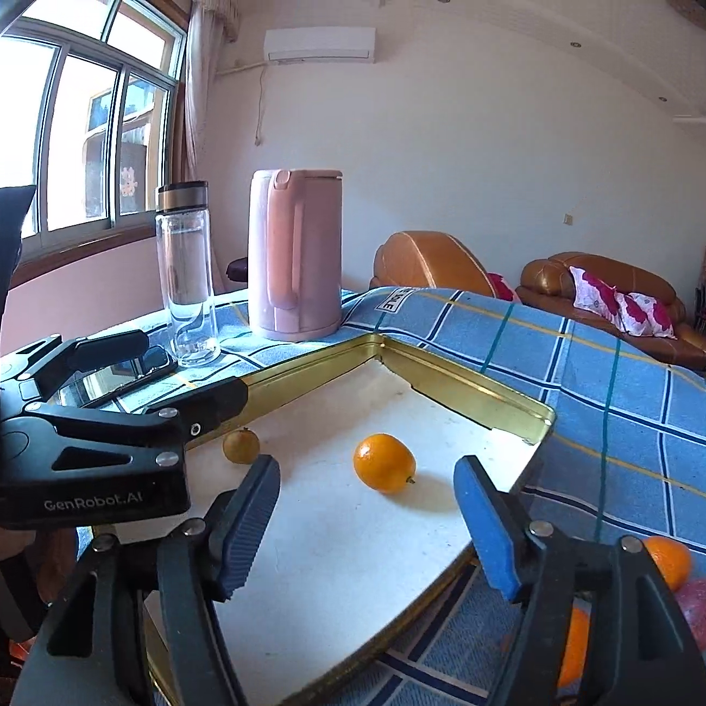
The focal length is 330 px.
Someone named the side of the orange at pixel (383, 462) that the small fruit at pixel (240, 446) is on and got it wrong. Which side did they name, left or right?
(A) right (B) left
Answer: (A) right
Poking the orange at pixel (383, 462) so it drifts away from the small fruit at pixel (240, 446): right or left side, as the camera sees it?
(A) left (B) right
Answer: (A) left
